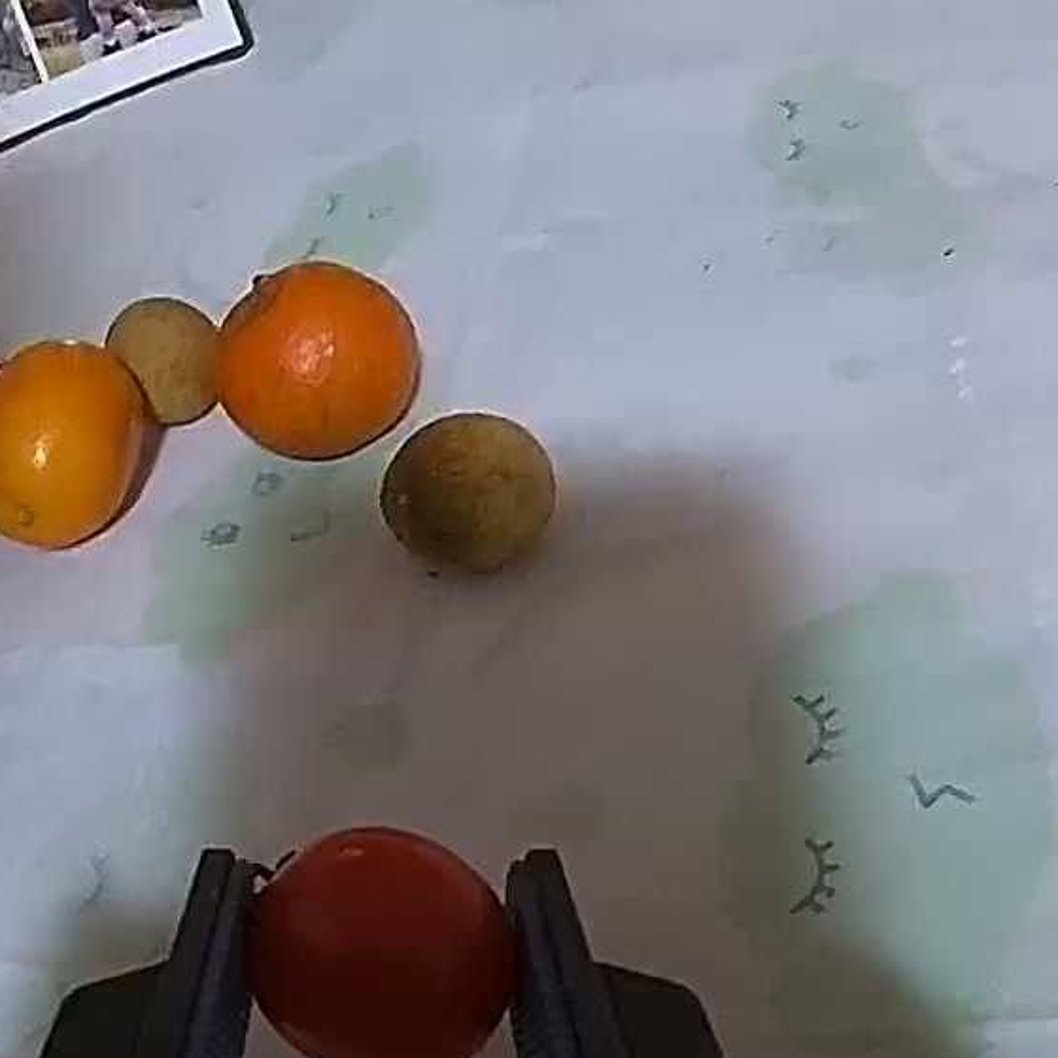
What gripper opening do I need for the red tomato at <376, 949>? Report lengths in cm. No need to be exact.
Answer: 3
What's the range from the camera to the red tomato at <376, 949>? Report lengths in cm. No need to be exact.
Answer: 11
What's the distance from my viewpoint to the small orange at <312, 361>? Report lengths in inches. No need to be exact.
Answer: 8
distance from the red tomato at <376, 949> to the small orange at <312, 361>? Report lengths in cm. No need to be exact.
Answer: 12
